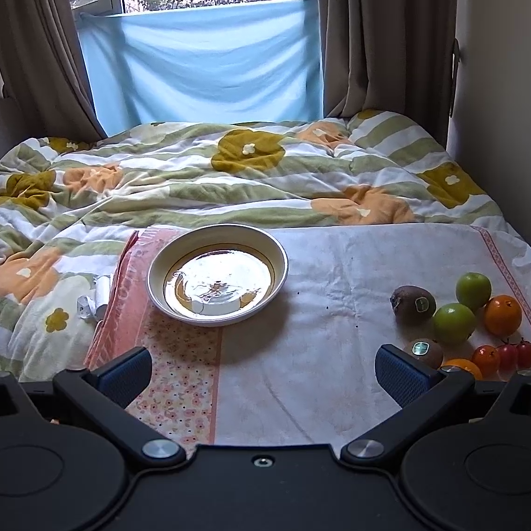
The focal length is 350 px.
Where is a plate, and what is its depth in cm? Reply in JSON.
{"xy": [217, 273], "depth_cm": 51.3}
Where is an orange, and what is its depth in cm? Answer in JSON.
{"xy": [502, 313], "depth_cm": 38.0}
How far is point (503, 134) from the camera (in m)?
1.014
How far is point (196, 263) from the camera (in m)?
0.531
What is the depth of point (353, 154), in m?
1.103
